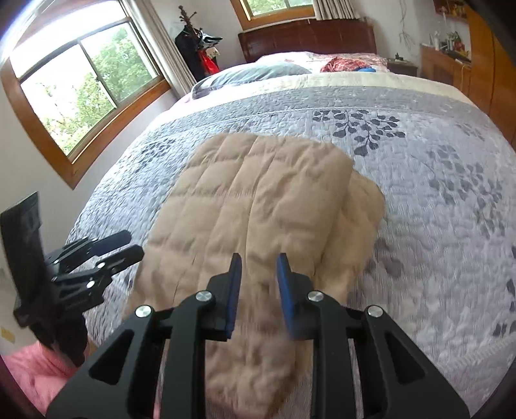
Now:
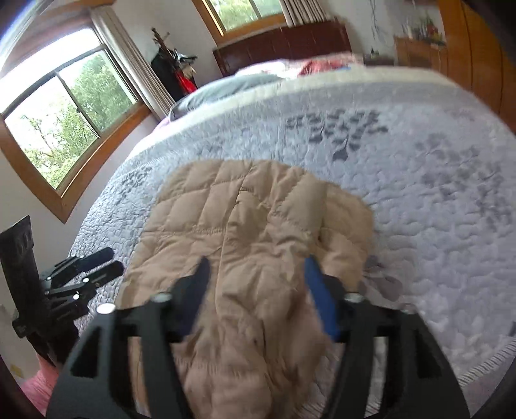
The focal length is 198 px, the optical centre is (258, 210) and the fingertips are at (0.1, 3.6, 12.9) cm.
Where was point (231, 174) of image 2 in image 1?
[265, 147]
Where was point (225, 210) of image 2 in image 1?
[256, 179]
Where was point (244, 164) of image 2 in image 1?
[277, 140]
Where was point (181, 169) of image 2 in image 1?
[212, 139]
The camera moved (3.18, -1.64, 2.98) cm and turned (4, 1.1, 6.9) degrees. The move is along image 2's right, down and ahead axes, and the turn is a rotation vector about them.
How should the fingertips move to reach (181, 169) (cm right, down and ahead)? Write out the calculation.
In image 1: (212, 139)
Lens distortion: too large to triangulate
Depth ≈ 26.8 cm
Right of the camera ≈ -11.3 cm
Down from the camera ≈ -6.1 cm
From the fingertips = (right, down, depth) - fingertips = (-11.3, -6.1, 26.8) - (0.1, 3.6, 12.9) = (-11.4, -9.7, 13.9) cm
Between the fingers? no
